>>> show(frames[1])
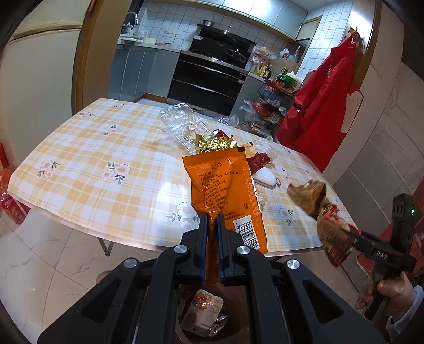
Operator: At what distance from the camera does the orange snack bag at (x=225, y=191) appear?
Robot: 135 mm
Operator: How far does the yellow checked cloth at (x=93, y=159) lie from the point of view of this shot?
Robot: 311 mm
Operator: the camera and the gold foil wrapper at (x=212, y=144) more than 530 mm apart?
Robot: no
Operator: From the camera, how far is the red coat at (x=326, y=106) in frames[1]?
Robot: 664 mm
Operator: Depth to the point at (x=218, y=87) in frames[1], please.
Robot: 1901 mm
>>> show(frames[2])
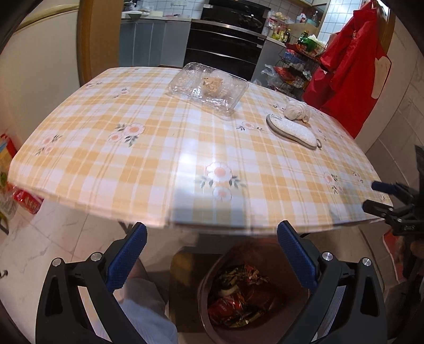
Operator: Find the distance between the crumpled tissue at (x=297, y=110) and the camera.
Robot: 402 mm
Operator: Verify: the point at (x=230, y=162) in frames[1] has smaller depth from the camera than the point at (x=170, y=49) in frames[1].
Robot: yes
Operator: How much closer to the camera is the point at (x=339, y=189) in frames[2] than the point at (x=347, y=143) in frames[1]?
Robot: 510 mm
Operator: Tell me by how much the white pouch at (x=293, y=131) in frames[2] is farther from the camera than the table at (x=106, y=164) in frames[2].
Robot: 143 mm
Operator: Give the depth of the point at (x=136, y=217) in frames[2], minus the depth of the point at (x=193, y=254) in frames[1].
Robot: 99 mm
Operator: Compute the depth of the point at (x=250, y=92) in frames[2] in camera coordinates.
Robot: 495 mm
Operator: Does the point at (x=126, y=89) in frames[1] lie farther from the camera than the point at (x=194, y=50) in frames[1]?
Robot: no
